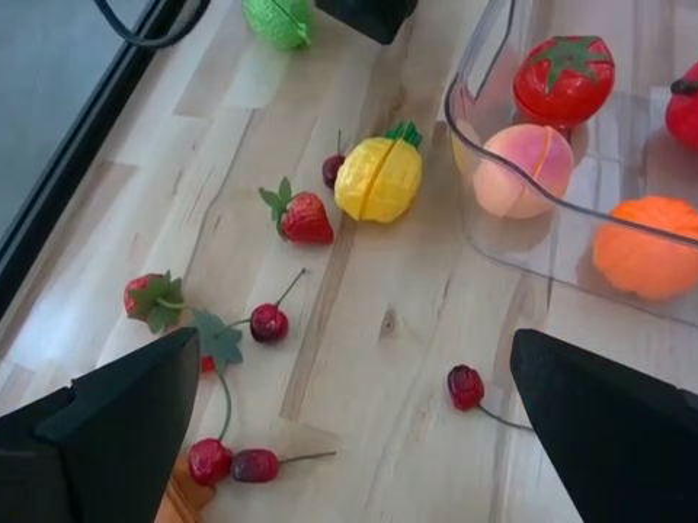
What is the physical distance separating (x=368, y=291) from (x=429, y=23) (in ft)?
0.773

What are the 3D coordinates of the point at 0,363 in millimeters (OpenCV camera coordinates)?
(-245, 72, 311)

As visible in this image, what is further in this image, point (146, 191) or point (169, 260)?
point (146, 191)

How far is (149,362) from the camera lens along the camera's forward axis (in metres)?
0.081

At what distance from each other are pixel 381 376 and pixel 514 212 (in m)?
0.119

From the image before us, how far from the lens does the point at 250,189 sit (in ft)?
1.119

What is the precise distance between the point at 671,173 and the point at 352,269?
198mm

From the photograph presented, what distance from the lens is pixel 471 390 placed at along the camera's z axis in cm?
24.2

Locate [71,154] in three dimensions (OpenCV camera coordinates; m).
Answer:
(-0.227, -0.088, 0.369)

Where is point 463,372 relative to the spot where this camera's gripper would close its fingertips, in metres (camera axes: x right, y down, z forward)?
(0.055, 0.036, 0.134)

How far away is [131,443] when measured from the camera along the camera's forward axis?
7.2 centimetres

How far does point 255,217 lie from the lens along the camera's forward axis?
0.329 meters

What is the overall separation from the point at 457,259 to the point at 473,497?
13.1 centimetres

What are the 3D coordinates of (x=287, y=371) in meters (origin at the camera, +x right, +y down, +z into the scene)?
(-0.037, 0.065, 0.276)

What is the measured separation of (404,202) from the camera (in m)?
0.286

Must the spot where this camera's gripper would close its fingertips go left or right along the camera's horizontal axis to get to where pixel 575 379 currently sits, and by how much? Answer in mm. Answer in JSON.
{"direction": "right", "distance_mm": 39}

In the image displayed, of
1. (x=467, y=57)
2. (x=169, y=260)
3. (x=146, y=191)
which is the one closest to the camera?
(x=467, y=57)

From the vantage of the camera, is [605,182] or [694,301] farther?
[605,182]

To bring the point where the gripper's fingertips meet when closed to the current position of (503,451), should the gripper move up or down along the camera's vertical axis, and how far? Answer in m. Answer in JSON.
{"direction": "down", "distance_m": 0.075}

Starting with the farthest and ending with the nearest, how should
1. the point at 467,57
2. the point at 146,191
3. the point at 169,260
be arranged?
the point at 146,191
the point at 169,260
the point at 467,57

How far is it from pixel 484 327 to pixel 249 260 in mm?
155

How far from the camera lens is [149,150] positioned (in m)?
0.376

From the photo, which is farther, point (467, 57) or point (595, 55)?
point (595, 55)

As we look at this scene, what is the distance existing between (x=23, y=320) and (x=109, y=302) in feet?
0.229

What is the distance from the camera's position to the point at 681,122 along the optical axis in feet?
0.910

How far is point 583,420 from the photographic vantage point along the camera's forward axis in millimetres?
85

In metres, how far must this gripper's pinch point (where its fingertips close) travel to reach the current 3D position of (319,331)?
0.177
